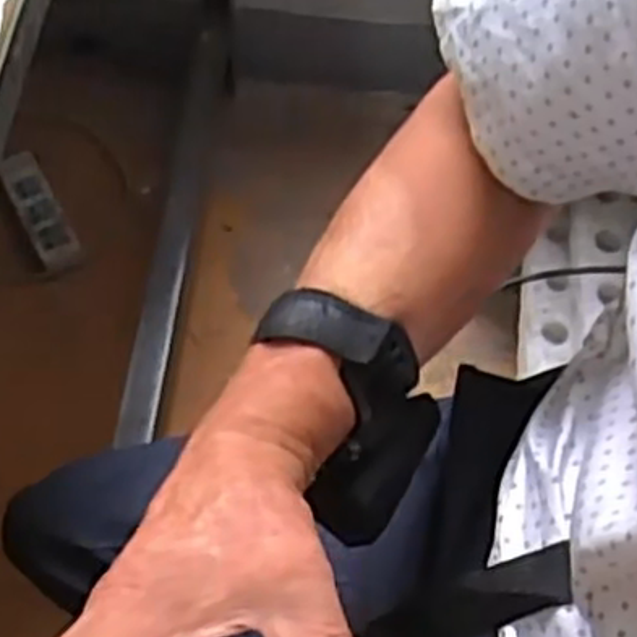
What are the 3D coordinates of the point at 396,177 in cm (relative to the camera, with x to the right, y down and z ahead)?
(3.2, -5.7, 42.0)

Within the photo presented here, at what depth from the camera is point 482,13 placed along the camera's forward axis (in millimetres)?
382

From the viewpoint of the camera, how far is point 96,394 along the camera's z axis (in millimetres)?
1249

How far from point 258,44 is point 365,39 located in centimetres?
15.3

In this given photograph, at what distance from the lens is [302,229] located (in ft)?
4.654

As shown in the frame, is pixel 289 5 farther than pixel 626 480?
Yes

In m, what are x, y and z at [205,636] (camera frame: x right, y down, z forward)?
(-0.034, 0.096, 0.316)

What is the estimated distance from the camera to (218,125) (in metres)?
1.531

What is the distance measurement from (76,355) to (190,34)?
1.751 feet

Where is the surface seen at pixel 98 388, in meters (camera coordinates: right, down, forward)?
(-0.261, 0.083, 1.250)

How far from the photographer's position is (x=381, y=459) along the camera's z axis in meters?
0.423

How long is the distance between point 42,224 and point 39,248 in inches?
1.43

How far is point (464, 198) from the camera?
0.412 metres

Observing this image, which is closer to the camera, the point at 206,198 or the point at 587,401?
the point at 587,401

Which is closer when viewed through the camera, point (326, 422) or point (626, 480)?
point (626, 480)

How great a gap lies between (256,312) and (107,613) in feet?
3.482

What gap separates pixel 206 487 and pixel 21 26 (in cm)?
31.5

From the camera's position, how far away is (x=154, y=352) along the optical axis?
1.167m

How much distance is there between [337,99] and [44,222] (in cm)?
48.0

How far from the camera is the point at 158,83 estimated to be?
5.070ft

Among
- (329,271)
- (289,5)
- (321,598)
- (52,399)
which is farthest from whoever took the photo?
(289,5)

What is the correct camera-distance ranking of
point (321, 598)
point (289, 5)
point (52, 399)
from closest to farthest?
point (321, 598) < point (52, 399) < point (289, 5)

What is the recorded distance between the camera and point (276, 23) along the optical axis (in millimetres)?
1448
